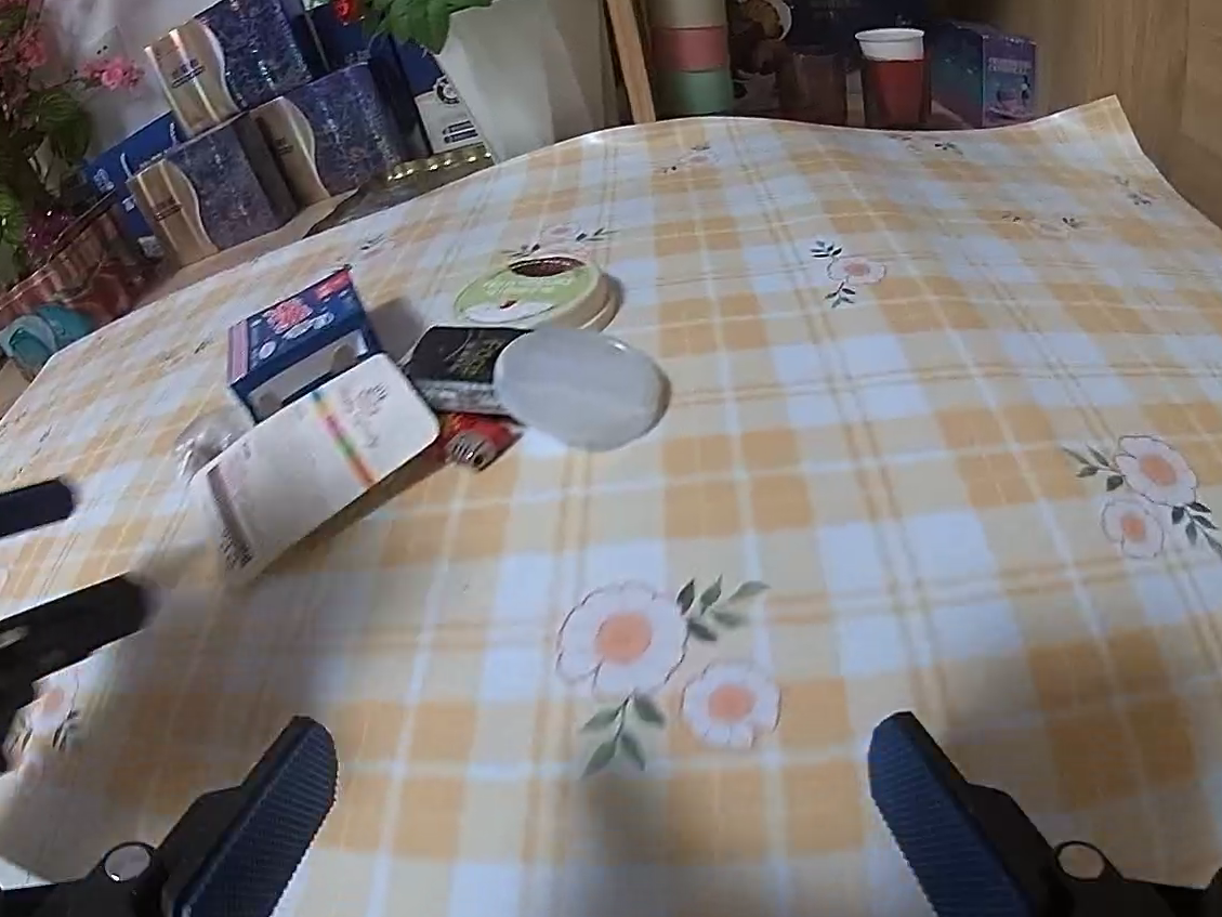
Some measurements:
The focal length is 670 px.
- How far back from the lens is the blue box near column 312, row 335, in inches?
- It's about 11.6 in away.
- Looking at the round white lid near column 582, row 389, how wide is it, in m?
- roughly 0.067 m
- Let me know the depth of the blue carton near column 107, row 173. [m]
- Roughly 0.719 m.
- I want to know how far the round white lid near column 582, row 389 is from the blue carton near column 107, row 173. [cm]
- Around 105.3 cm, point to point.
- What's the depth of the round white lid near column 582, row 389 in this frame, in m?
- About 0.255 m from the camera.
